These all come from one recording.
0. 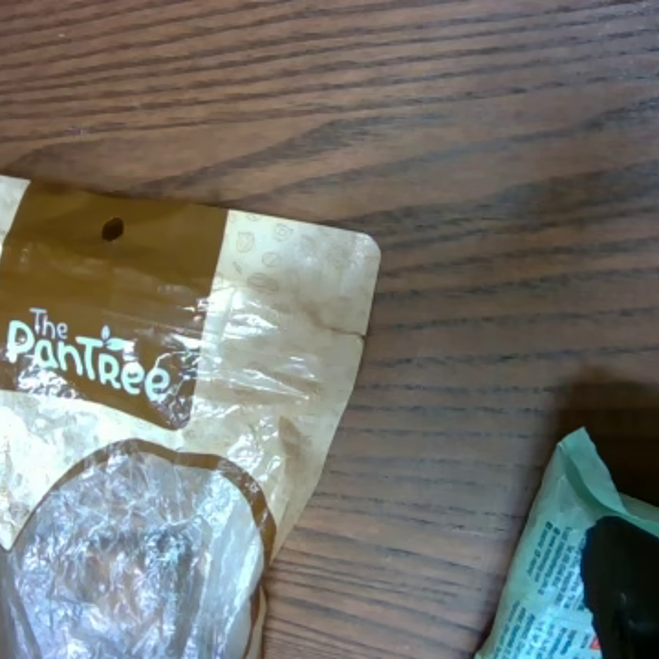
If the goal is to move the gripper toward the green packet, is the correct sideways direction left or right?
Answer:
right
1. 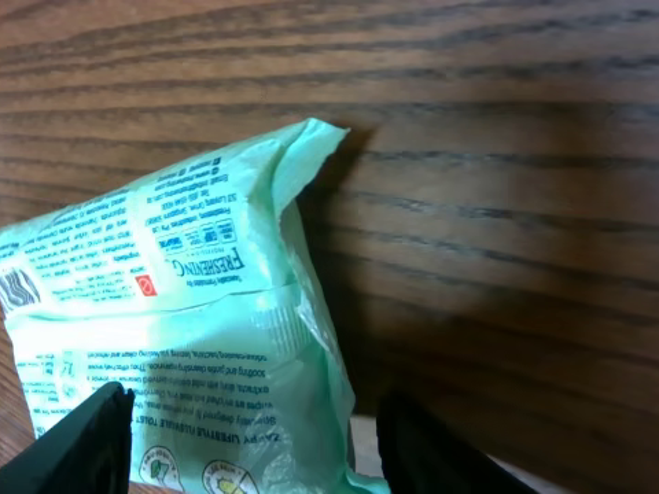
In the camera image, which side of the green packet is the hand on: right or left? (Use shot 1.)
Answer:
right
